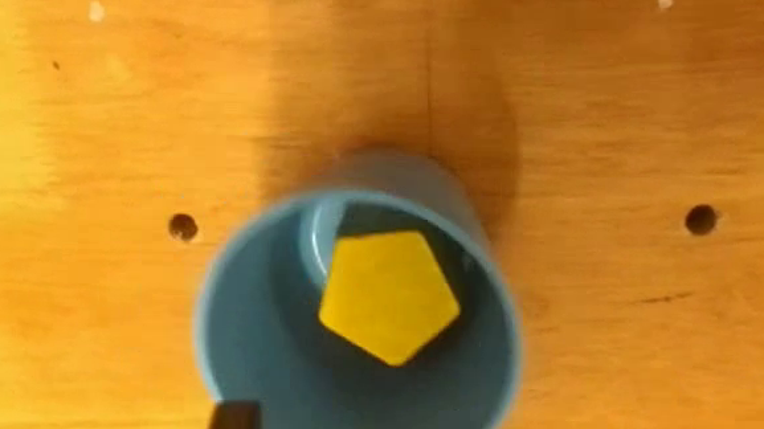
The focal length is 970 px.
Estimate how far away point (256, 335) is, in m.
0.26
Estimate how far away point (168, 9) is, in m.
0.30
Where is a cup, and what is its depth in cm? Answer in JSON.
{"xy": [374, 425], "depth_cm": 27.1}
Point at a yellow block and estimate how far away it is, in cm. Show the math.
Pixel: (391, 306)
Edge pixels: (332, 257), (448, 324)
Span in pixels = √((448 - 332)² + (324 - 257)²) = 134 px
True span ≈ 3.7 cm
Depth = focal length · true span / span in pixels = 970 · 3.7 / 134 = 26.8 cm
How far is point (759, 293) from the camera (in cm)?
30.0
